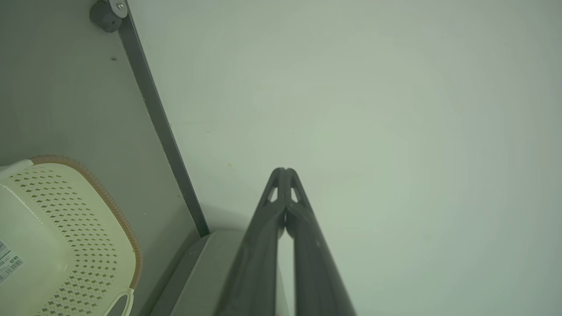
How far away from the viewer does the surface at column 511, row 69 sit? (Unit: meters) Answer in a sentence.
From the viewpoint of this photo, the surface at column 511, row 69 is 0.448 m away.
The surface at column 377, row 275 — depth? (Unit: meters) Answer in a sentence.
In this image, the depth of the surface at column 377, row 275 is roughly 0.850 m.
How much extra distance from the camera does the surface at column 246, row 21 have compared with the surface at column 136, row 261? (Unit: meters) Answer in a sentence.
The distance from the camera to the surface at column 246, row 21 minus the distance to the surface at column 136, row 261 comes out to 0.074 m.
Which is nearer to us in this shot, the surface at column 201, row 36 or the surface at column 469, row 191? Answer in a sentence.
In the comparison between the surface at column 201, row 36 and the surface at column 469, row 191, the closer to the camera is the surface at column 201, row 36.
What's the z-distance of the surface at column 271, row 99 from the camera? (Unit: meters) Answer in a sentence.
Seen from the camera, the surface at column 271, row 99 lies at a depth of 0.570 m.
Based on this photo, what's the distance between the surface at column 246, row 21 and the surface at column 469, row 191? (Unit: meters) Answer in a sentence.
The surface at column 469, row 191 lies at a distance from the surface at column 246, row 21 of about 0.760 m.
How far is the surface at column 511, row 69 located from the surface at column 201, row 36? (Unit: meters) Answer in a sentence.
Between the surface at column 511, row 69 and the surface at column 201, row 36, the distance is 0.719 m.
